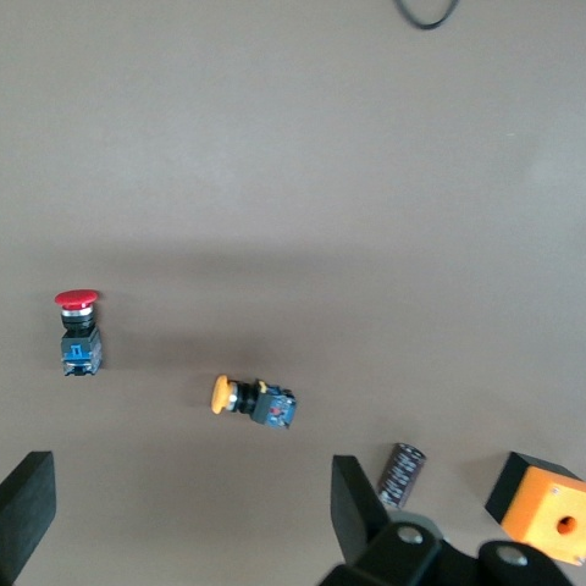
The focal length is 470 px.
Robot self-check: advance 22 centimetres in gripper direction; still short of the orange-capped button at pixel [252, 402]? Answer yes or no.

yes

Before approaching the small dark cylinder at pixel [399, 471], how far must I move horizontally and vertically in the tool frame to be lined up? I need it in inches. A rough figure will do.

Move 8 inches to the right and 7 inches down.

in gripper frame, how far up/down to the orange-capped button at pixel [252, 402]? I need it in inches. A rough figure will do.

The gripper should go 3 inches down.

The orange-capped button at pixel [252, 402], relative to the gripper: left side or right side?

Right, that's it.

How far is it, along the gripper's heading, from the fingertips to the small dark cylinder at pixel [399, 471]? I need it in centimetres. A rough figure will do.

32 centimetres more.

